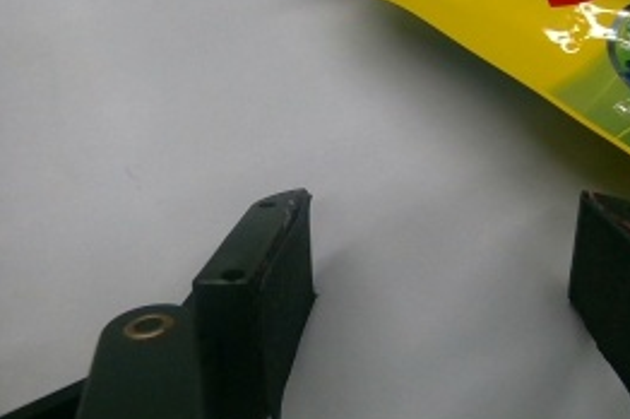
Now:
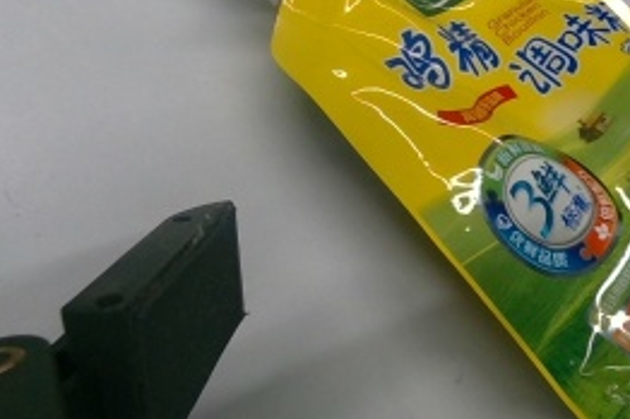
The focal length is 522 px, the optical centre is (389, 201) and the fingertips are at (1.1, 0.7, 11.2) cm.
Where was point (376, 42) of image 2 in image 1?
out of view
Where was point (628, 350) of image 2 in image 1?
out of view
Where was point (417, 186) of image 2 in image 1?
[542, 68]
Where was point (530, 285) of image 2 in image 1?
out of view
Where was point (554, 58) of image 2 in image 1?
out of view
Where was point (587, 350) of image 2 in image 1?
out of view
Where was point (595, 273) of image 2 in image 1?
out of view
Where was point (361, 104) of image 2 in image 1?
[459, 5]
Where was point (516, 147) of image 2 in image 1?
out of view
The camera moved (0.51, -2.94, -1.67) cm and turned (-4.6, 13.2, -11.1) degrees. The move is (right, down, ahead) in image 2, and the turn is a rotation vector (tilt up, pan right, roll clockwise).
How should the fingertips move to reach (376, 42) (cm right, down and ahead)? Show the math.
Same point in image 1: out of view, so can't triangulate
Estimated depth: about 15.6 cm
Right of the camera = (x - centre x) * depth / focal length = (376 - 389) * 15.6 / 522 = -0.4 cm
Down from the camera = (y - centre y) * depth / focal length = (42 - 201) * 15.6 / 522 = -4.8 cm
From the fingertips = (right, down, depth) - fingertips = (-0.4, -4.8, 15.6) - (1.1, 0.7, 11.2) = (-1.5, -5.5, 4.4) cm
Between the fingers? no
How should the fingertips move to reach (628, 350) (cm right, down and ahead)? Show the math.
Same point in image 1: out of view, so can't triangulate
Estimated depth: about 12.7 cm
Right of the camera = (x - centre x) * depth / focal length = (628 - 389) * 12.7 / 522 = 5.8 cm
Down from the camera = (y - centre y) * depth / focal length = (350 - 201) * 12.7 / 522 = 3.6 cm
From the fingertips = (right, down, depth) - fingertips = (5.8, 3.6, 12.7) - (1.1, 0.7, 11.2) = (4.7, 2.9, 1.5) cm
Between the fingers? no
